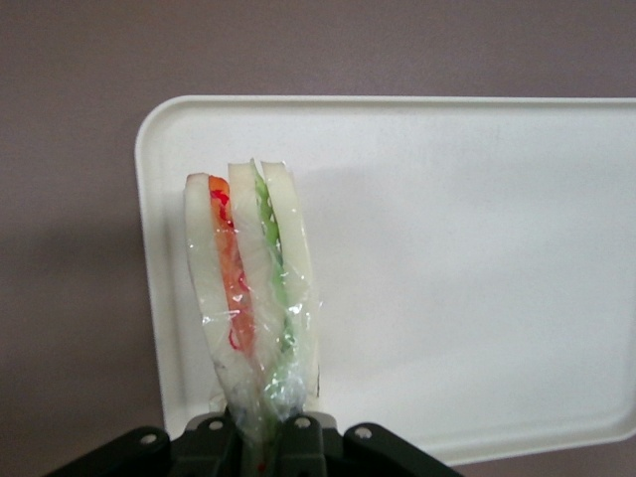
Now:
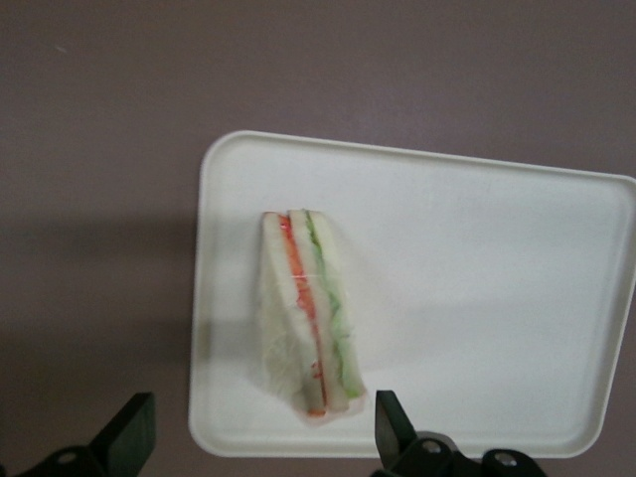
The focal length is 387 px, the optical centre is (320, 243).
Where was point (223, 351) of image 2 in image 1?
[199, 374]
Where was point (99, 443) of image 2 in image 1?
on the gripper
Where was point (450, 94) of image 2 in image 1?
[438, 21]
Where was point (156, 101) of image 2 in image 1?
[62, 72]
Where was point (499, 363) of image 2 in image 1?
[530, 342]
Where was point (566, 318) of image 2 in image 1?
[604, 279]
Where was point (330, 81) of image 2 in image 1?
[285, 21]
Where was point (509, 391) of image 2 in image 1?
[545, 372]
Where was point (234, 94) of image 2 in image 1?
[163, 52]
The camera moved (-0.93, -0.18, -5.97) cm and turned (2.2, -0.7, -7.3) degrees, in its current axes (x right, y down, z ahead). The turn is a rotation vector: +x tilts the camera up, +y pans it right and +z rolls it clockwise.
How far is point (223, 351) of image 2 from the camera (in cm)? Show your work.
Same point in image 1: (199, 374)
Lens distortion: small
Without the rotation = (199, 374) rotated by (-2.2, 0.7, 7.3) degrees = (186, 374)
Parallax in x = 186 − 223 = -37 px
Pixels from centre = 186 − 320 = -134 px
Depth = (focal length × move right − pixels from centre × move ahead) ÷ parallax = (387 × (-0.93) − (-134) × (-5.97)) ÷ (-37) = (-359.91 − 799.98) ÷ (-37) = -1159.89 ÷ (-37) = 31.3 cm
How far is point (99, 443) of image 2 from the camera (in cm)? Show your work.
Same point in image 1: it moves with the camera, so can't triangulate
Depth by eye ≈ 10.8 cm
